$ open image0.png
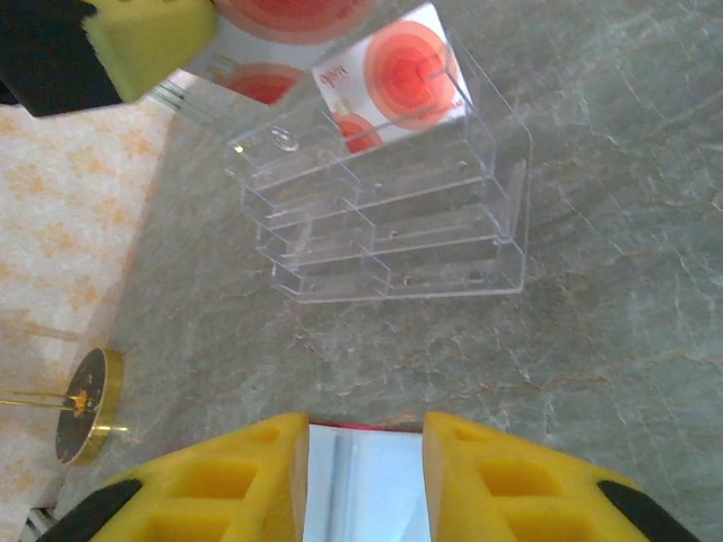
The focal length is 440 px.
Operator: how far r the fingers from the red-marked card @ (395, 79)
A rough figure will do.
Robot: The fingertips are 8in from the red-marked card @ (395, 79).
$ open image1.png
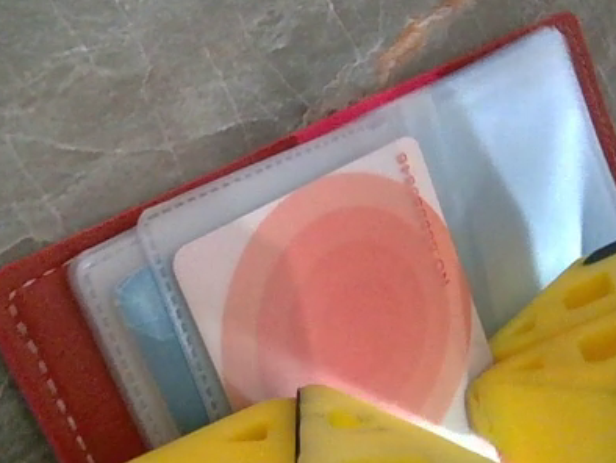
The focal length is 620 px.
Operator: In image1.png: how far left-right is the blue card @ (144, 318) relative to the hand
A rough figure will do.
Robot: Roughly 1in to the left.
